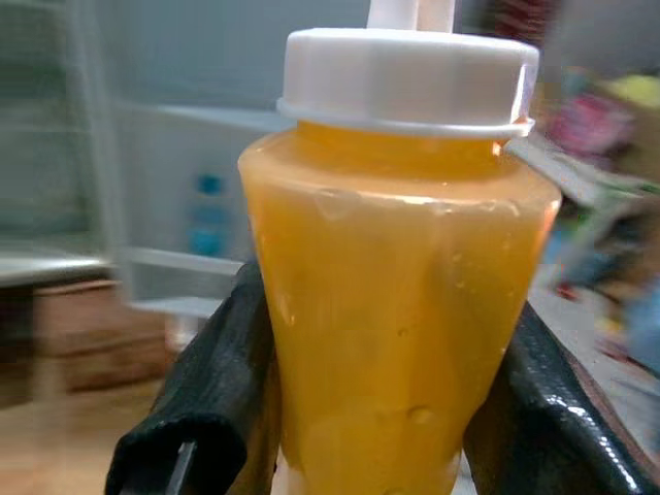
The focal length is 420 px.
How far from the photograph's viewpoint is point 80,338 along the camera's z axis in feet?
2.527

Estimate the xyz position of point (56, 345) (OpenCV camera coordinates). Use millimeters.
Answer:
(-496, 188, 760)

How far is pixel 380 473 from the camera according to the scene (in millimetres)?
69

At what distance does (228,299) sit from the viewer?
69mm

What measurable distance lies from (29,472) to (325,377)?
0.961 metres

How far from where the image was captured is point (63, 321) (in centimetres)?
76.2

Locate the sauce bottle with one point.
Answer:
(397, 278)

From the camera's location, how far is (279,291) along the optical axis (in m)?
0.061

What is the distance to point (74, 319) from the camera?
0.767 meters

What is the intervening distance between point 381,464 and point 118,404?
3.069 feet

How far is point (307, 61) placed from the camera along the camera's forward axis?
2.39 inches

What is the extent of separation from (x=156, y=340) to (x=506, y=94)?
897mm

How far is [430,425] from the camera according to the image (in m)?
0.065

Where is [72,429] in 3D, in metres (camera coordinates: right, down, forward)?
(-0.492, 0.359, 0.802)

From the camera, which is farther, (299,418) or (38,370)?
(38,370)

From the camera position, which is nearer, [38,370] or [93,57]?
[93,57]
